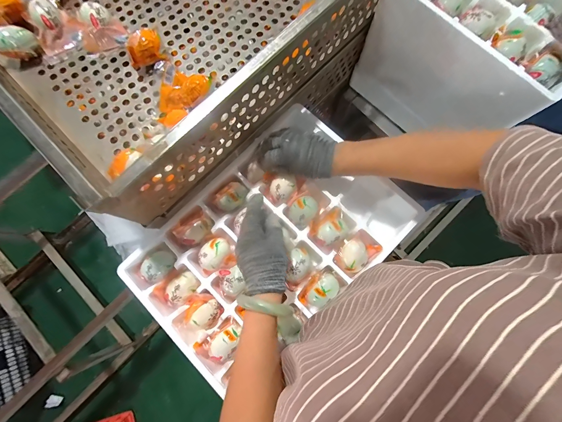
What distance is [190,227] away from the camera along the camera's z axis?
1.470 feet

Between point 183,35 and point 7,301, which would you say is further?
point 7,301

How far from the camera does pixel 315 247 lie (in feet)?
1.44

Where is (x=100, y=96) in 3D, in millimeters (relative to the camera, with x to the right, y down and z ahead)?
(-315, -199, 465)

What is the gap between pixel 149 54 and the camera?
0.45 m

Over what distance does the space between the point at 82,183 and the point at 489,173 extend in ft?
1.45

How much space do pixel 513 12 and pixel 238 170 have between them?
0.48 metres

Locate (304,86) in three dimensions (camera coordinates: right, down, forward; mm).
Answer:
(41, -220, 474)

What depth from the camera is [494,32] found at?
397 mm

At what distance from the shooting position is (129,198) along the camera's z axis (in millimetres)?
322

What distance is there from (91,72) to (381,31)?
20.49 inches

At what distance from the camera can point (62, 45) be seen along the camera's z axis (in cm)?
48.1

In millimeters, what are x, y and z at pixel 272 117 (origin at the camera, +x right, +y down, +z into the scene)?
(-15, -159, 455)

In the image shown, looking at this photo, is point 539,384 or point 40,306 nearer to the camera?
point 539,384

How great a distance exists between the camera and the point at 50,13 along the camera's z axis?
459 millimetres

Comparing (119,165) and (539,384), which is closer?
(539,384)

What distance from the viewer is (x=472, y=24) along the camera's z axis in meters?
0.39

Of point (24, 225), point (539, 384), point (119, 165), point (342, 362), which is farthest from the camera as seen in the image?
point (24, 225)

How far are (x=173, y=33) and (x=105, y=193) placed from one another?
1.211 ft

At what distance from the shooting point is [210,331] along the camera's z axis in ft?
1.41

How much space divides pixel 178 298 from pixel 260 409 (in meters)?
0.21

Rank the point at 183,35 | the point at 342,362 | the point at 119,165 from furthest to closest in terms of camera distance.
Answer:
the point at 183,35 → the point at 119,165 → the point at 342,362

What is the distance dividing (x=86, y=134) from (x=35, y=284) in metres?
1.32
